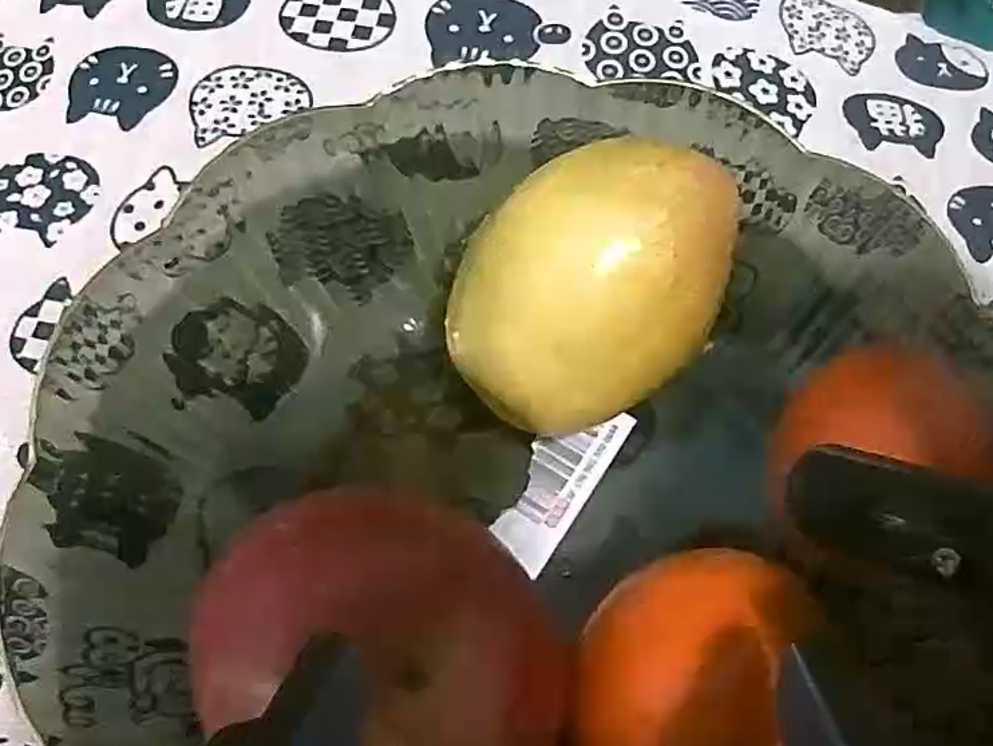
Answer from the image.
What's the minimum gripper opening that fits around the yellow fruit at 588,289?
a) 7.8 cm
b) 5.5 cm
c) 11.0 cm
a)
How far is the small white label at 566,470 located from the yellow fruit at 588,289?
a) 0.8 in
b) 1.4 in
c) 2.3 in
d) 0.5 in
c)
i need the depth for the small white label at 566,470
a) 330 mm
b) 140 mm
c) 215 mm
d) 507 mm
c)
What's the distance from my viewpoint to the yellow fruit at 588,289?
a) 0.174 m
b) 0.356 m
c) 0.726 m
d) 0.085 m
a)
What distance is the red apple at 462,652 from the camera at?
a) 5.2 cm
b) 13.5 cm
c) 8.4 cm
b)
